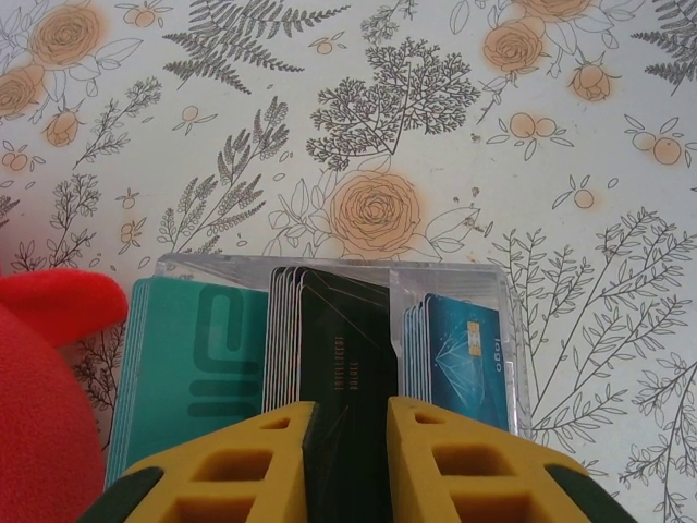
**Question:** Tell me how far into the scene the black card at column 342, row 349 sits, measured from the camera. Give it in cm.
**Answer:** 12.2 cm

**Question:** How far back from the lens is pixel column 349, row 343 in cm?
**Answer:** 12.4 cm

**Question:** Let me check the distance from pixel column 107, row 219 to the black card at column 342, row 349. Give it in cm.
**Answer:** 14.0 cm

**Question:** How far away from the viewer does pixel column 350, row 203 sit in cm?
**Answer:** 18.9 cm

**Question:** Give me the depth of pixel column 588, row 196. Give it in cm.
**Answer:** 18.1 cm

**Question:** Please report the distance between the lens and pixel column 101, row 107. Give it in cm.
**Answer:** 21.3 cm

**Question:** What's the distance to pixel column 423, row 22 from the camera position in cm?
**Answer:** 21.1 cm

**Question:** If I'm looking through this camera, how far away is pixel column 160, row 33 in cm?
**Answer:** 22.3 cm

